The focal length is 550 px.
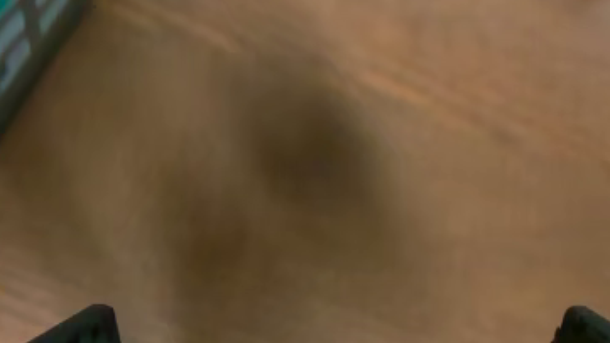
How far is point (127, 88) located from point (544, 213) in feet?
0.87

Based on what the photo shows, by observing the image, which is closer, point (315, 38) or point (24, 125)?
point (24, 125)

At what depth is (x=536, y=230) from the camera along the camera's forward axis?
33.6 cm

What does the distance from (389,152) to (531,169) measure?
9.8 centimetres

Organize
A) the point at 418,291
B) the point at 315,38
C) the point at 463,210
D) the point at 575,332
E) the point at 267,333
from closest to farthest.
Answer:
the point at 575,332
the point at 267,333
the point at 418,291
the point at 463,210
the point at 315,38

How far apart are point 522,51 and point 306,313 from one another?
0.25m

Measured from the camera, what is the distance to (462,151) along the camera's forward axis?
34.9 centimetres

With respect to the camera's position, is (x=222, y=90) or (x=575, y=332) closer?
(x=575, y=332)

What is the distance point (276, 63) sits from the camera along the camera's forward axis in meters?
0.35

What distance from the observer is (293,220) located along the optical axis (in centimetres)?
31.0

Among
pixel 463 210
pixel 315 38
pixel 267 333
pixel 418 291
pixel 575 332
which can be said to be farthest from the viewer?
pixel 315 38

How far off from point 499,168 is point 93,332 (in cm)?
30.5

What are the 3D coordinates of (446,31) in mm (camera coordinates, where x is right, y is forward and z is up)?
(102, 383, 100)

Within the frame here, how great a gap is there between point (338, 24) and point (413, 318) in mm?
195

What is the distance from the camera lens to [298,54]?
1.156 feet

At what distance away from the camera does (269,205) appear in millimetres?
311

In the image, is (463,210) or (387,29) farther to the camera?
(387,29)

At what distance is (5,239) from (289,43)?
0.20m

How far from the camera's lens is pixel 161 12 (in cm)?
34.5

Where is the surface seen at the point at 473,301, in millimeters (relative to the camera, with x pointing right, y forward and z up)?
(96, 312, -74)

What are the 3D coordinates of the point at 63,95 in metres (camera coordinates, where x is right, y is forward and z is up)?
(-0.135, 0.313, 0.043)

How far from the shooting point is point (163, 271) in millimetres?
287

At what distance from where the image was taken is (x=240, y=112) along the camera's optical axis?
330mm
